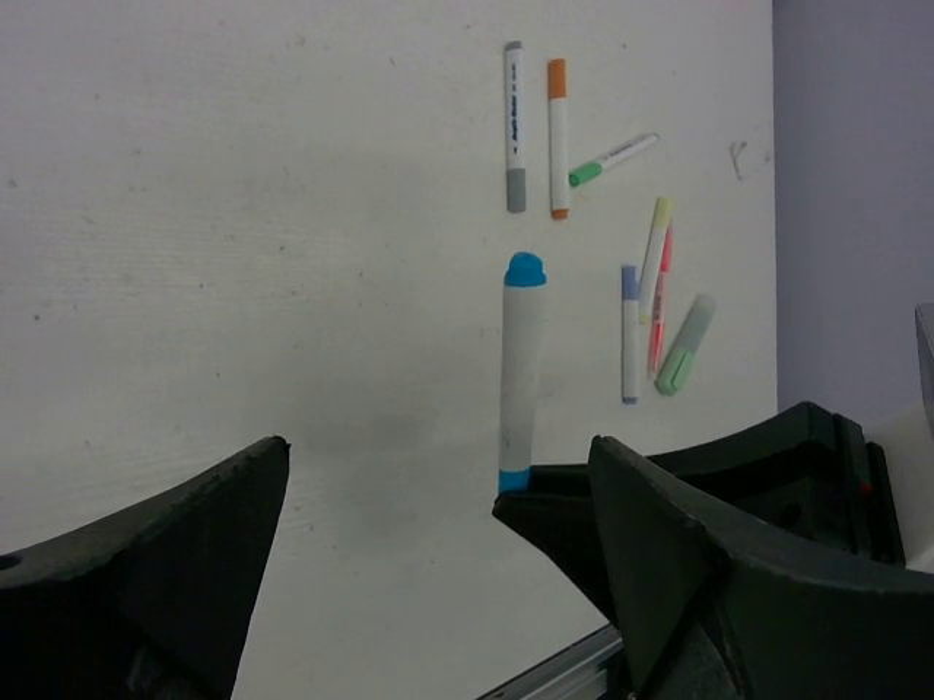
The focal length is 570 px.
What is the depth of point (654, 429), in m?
0.54
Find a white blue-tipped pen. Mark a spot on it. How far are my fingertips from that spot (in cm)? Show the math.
Where the fingertips would meet: pixel (444, 448), depth ≈ 14.8 cm
White blue-tipped pen: pixel (523, 290), depth ≈ 17.7 cm
Forward = object depth - fingertip depth = 17.7 - 14.8 = 2.9 cm
Right of the fingertips ≈ 2.3 cm
Down from the fingertips ≈ -4.4 cm
Straight-line distance = √(forward² + right² + down²) = √(2.9² + 2.3² + (-4.4)²) = 5.7 cm
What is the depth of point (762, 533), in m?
0.09
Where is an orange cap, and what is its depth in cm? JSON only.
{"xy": [556, 66], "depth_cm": 43.9}
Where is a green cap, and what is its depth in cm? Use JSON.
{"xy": [588, 171], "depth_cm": 46.4}
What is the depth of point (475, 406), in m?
0.41
